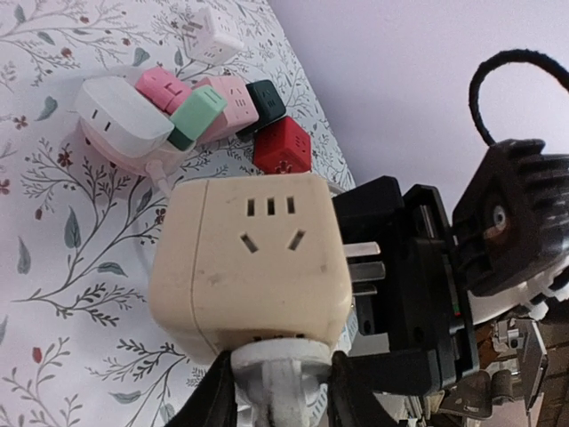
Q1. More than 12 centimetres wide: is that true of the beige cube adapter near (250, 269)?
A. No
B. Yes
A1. A.

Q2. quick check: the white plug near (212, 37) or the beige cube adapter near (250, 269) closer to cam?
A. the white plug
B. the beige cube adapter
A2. B.

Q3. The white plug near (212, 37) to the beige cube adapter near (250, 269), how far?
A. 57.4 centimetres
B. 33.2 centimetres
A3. B.

